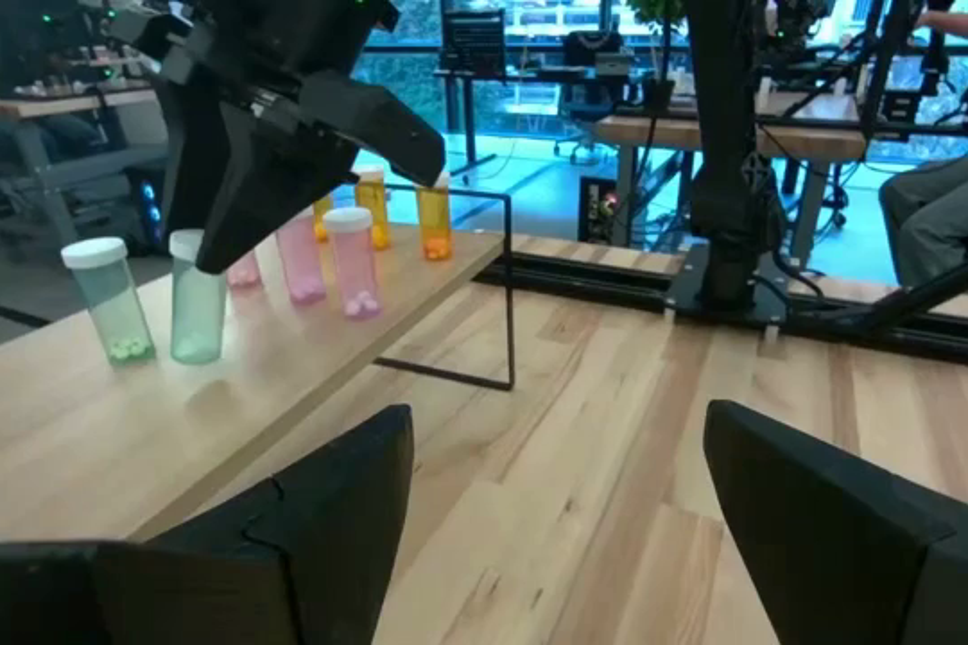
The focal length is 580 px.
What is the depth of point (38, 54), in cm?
289.2
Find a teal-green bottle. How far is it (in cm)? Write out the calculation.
Position in the image: (196, 298)
Endpoints: (196, 229), (198, 364)
Apparent size = √((198 - 196)² + (364 - 229)²) = 135 px
Actual size ≈ 6.6 cm
Depth = focal length · actual size / apparent size = 580 · 6.6 / 135 = 28.4 cm
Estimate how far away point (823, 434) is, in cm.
47.1
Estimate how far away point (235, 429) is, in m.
0.252
